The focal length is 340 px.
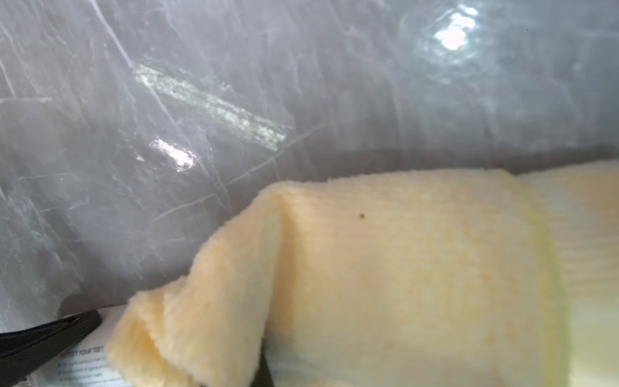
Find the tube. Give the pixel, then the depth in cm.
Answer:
(83,367), 12.8 cm

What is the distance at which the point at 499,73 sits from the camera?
100 millimetres

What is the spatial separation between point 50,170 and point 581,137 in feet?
0.613

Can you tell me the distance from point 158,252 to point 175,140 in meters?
0.049

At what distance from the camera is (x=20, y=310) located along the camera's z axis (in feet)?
0.547

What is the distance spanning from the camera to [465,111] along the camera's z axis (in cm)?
10.4

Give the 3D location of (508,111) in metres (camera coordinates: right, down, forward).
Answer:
(0.052, -0.021, 0.103)

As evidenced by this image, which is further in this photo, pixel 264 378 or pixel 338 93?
pixel 338 93

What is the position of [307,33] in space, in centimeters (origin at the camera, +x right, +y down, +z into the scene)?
(-0.1, -4.5, 10.1)

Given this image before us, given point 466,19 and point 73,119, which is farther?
point 73,119

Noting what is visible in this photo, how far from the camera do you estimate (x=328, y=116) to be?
0.357 ft

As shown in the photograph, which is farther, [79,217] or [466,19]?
[79,217]

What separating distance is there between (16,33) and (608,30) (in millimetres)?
190

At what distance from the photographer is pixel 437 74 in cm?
10.1

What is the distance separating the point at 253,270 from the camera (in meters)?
0.081

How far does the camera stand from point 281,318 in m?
0.086

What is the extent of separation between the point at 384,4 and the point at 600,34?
0.164 ft

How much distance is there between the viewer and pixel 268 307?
0.085 meters
